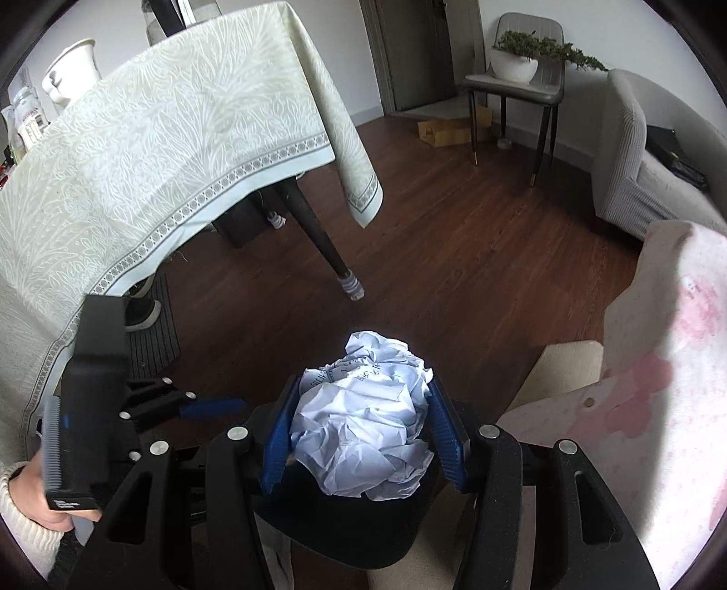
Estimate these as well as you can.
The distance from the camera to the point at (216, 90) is 24.1 centimeters.
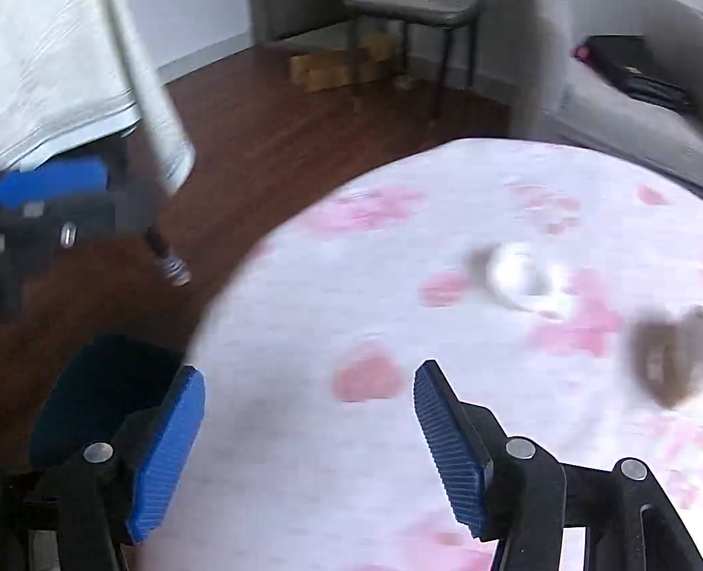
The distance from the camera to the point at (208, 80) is 171.1 centimeters.
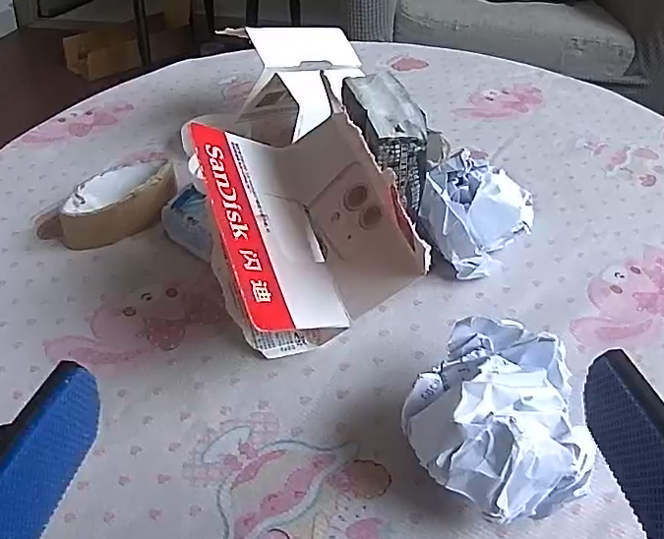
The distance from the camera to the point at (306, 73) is 31.3 centimeters.
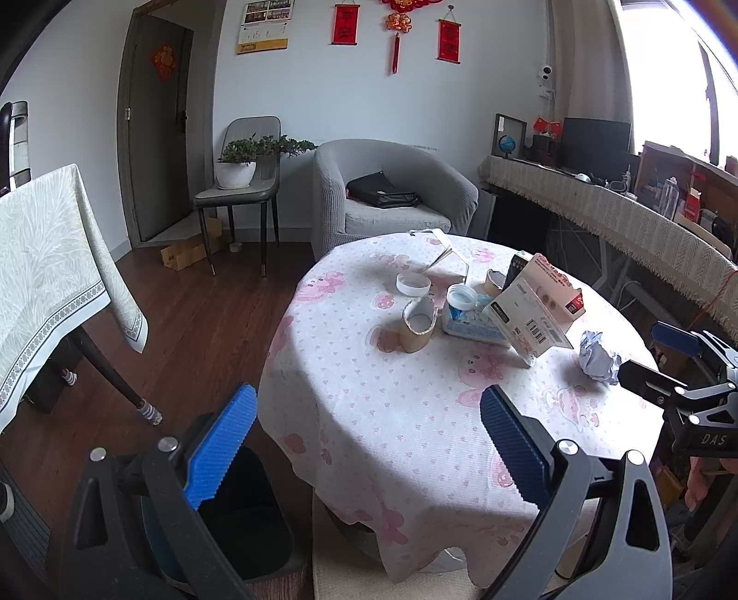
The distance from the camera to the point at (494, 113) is 137.5 centimeters.
